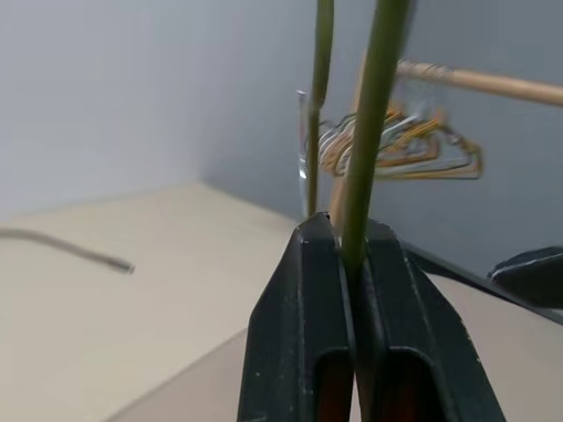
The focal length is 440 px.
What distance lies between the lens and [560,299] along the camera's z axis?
0.19 metres

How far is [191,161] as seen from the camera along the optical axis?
84.8cm

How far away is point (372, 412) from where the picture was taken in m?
0.07

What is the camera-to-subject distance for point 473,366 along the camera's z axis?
6.1cm

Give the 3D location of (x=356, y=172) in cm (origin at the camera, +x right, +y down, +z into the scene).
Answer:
(1.2, -0.6, 6.9)

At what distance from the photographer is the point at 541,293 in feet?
0.62

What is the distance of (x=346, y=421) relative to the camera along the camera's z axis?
64 millimetres

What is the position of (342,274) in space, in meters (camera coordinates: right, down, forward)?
(0.010, 0.010, 0.069)

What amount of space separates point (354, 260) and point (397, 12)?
0.04 metres

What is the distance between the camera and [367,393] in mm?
66

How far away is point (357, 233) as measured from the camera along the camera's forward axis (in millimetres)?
73

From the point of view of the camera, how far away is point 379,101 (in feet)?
0.20

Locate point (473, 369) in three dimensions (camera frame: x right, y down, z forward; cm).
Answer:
(2.7, 2.2, 6.1)
